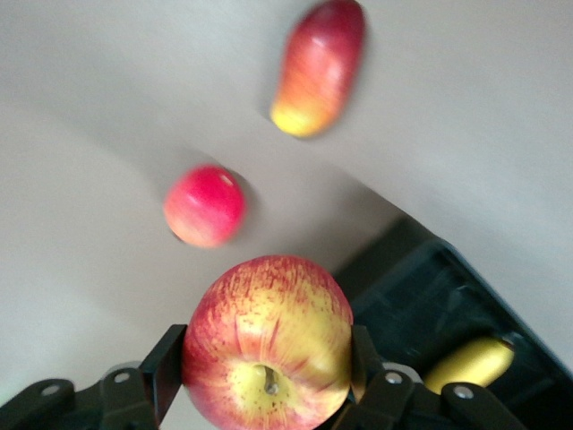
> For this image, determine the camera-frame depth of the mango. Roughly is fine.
In this image, the depth of the mango is roughly 11 inches.
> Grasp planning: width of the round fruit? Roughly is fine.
Side to side, the width of the round fruit is about 3 inches.
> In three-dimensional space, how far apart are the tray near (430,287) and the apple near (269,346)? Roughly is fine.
In the real scene, the tray and the apple are separated by 13 inches, point to point.
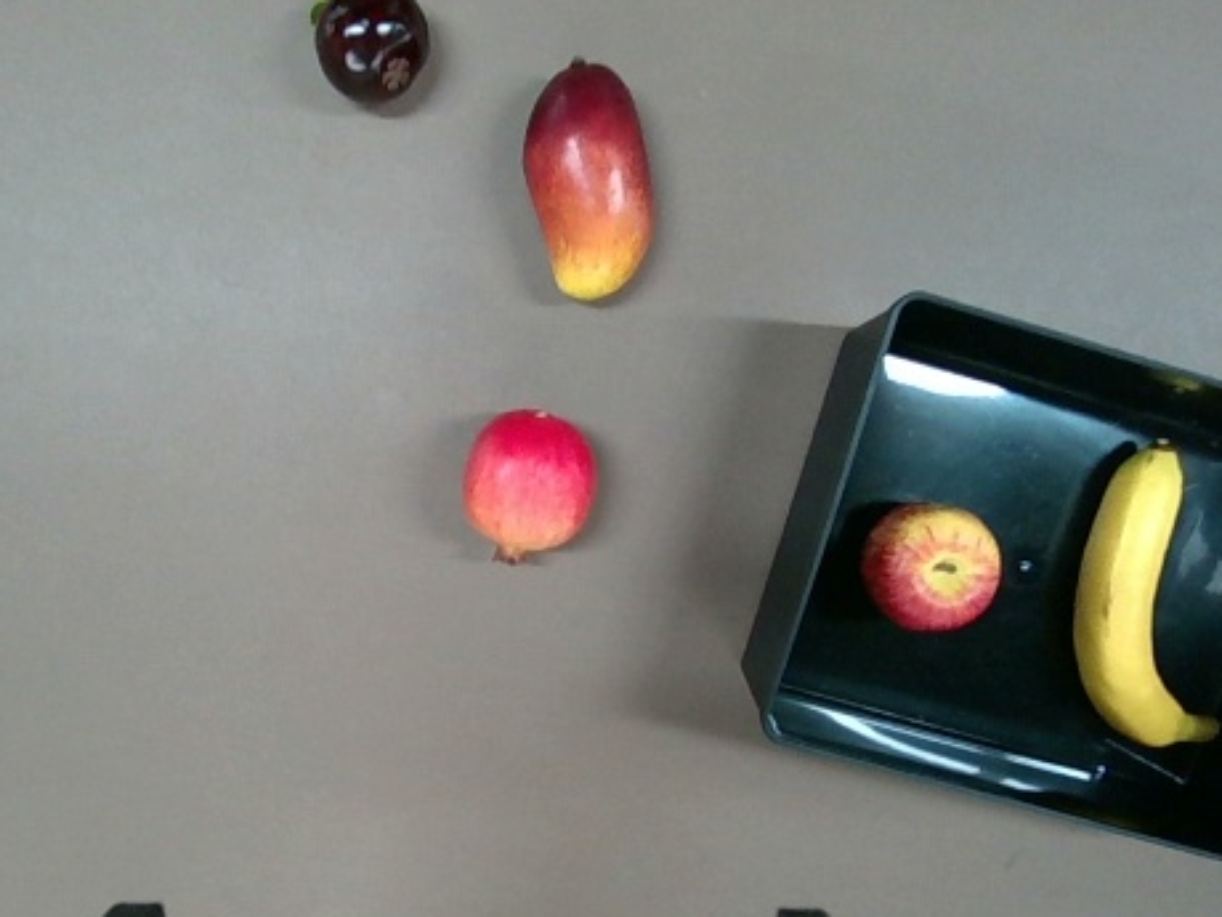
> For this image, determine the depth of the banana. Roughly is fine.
In this image, the depth of the banana is roughly 24 inches.
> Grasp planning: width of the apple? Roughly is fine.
Side to side, the width of the apple is about 3 inches.
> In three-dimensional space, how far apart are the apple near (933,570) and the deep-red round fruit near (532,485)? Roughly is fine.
In the real scene, the apple and the deep-red round fruit near (532,485) are separated by 9 inches, point to point.
